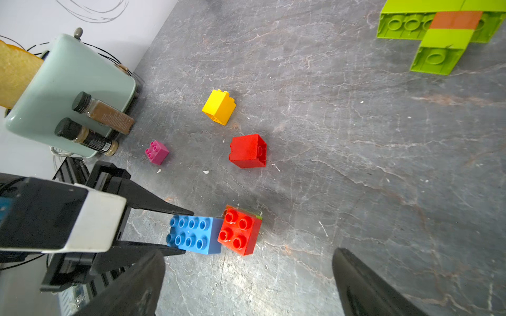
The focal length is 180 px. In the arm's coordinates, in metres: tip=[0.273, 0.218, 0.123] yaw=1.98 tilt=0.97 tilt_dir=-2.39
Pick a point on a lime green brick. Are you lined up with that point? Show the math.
Lime green brick: at (443, 45)
Where the gripper would land if lowered vertically: (296, 250)
Error right in the picture ≈ 0.159 m
Error up in the picture ≈ 0.160 m
Picture right, in the arm's axes = (cos(yaw), sin(yaw)) = (cos(1.98), sin(1.98)) = (-0.398, 0.917)
Picture up, in the arm's axes = (-sin(yaw), cos(yaw)) = (-0.917, -0.398)
Move = error right * picture right + error up * picture up = 0.159 * (-0.398, 0.917) + 0.160 * (-0.917, -0.398) = (-0.210, 0.082) m
Target = tip + move = (0.273, 0.218) + (-0.210, 0.082) = (0.063, 0.300) m
Length of the move = sqrt((-0.210)^2 + 0.082^2) = 0.225 m
Lined up (within 0.02 m)? 0.225 >= 0.02, so no
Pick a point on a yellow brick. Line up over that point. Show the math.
Yellow brick: at (218, 108)
Where the gripper would land if lowered vertically: (296, 250)
Error right in the picture ≈ -0.092 m
Error up in the picture ≈ 0.185 m
Picture right, in the arm's axes = (cos(yaw), sin(yaw)) = (cos(1.98), sin(1.98)) = (-0.398, 0.917)
Picture up, in the arm's axes = (-sin(yaw), cos(yaw)) = (-0.917, -0.398)
Move = error right * picture right + error up * picture up = -0.092 * (-0.398, 0.917) + 0.185 * (-0.917, -0.398) = (-0.133, -0.158) m
Target = tip + move = (0.273, 0.218) + (-0.133, -0.158) = (0.140, 0.060) m
Length of the move = sqrt((-0.133)^2 + (-0.158)^2) = 0.207 m
Already lined up (within 0.02 m)? 0.207 >= 0.02, so no
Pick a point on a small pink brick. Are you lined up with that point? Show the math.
Small pink brick: at (157, 152)
Where the gripper would land if lowered vertically: (296, 250)
Error right in the picture ≈ -0.237 m
Error up in the picture ≈ 0.151 m
Picture right, in the arm's axes = (cos(yaw), sin(yaw)) = (cos(1.98), sin(1.98)) = (-0.398, 0.917)
Picture up, in the arm's axes = (-sin(yaw), cos(yaw)) = (-0.917, -0.398)
Move = error right * picture right + error up * picture up = -0.237 * (-0.398, 0.917) + 0.151 * (-0.917, -0.398) = (-0.044, -0.277) m
Target = tip + move = (0.273, 0.218) + (-0.044, -0.277) = (0.229, -0.059) m
Length of the move = sqrt((-0.044)^2 + (-0.277)^2) = 0.280 m
Lined up (within 0.02 m)? 0.280 >= 0.02, so no
